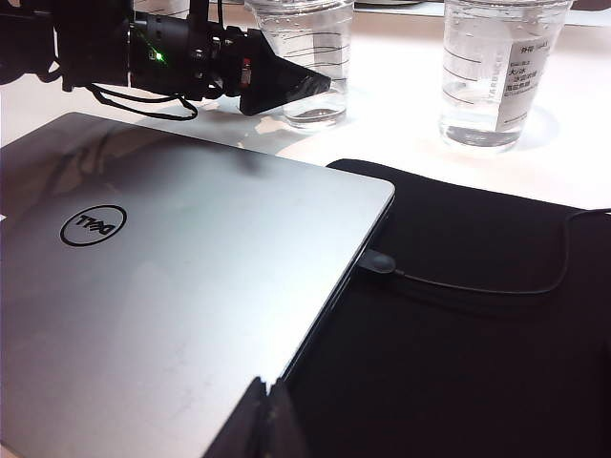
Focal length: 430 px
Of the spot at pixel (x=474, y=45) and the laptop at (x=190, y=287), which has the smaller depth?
The laptop at (x=190, y=287)

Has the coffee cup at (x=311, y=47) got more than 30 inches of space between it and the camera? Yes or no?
No

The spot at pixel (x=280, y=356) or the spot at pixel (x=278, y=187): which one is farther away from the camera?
The spot at pixel (x=278, y=187)

